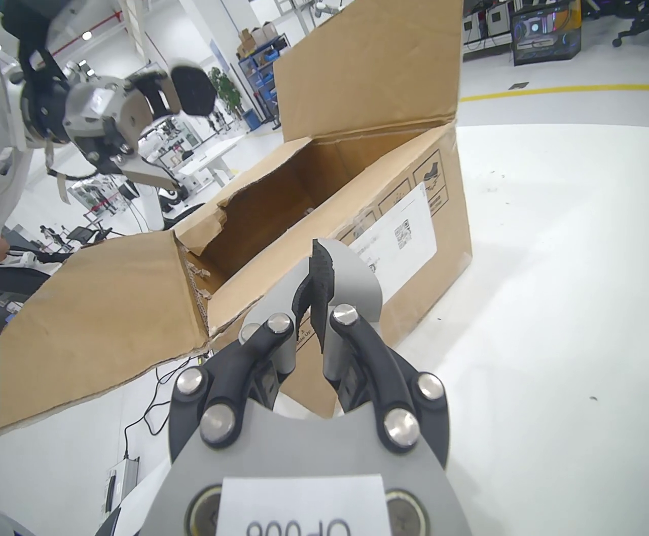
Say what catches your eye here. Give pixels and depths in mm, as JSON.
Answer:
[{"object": "box", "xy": [421, 274], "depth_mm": 229}]

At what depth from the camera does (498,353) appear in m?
0.201

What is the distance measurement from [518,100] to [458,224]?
215.1 cm

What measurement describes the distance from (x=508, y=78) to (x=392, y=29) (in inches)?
103.24

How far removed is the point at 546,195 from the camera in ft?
0.916

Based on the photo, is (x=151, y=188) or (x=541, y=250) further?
(x=151, y=188)

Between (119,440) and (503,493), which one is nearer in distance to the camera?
(503,493)

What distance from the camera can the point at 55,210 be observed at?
4.779 metres

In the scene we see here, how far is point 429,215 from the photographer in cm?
20.8

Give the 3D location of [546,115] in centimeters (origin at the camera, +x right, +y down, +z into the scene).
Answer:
(140.0, -87.8, 133.1)

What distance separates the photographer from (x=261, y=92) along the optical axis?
16.922 ft

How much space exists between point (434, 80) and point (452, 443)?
284mm

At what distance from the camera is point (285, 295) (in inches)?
4.01

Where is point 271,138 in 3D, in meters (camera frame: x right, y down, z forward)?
(-0.821, -2.245, 4.437)

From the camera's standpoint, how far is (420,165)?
18.4 centimetres

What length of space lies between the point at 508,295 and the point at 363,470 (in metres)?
0.249

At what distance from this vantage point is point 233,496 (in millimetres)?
48

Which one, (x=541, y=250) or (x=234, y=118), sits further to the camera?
(x=234, y=118)
